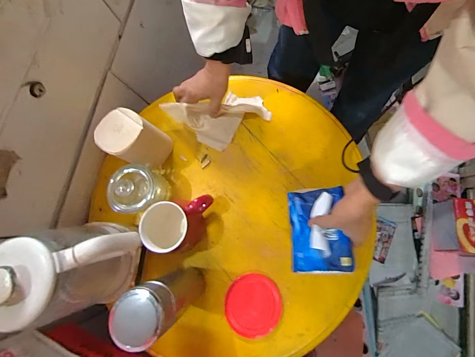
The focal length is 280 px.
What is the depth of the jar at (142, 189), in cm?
52.2
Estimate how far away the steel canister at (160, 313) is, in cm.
42.7
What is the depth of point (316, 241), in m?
0.442
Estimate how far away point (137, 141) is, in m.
0.485
